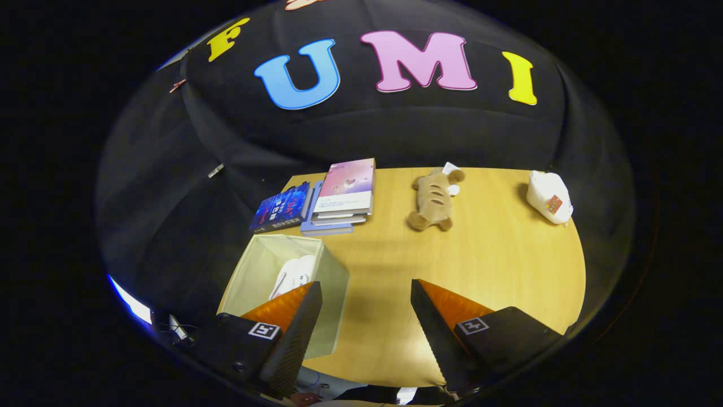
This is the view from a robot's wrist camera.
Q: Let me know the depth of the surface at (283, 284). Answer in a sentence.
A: From where the picture was taken, the surface at (283, 284) is about 36.8 centimetres away.
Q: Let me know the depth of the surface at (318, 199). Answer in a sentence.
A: From where the picture was taken, the surface at (318, 199) is about 52.4 centimetres away.
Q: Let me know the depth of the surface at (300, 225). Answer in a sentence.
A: From where the picture was taken, the surface at (300, 225) is about 59.6 centimetres away.
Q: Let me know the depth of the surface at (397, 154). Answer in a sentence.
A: From where the picture was taken, the surface at (397, 154) is about 70.3 centimetres away.
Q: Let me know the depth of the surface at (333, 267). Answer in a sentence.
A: From where the picture was taken, the surface at (333, 267) is about 35.6 centimetres away.
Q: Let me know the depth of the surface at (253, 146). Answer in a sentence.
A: From where the picture was taken, the surface at (253, 146) is about 75.7 centimetres away.
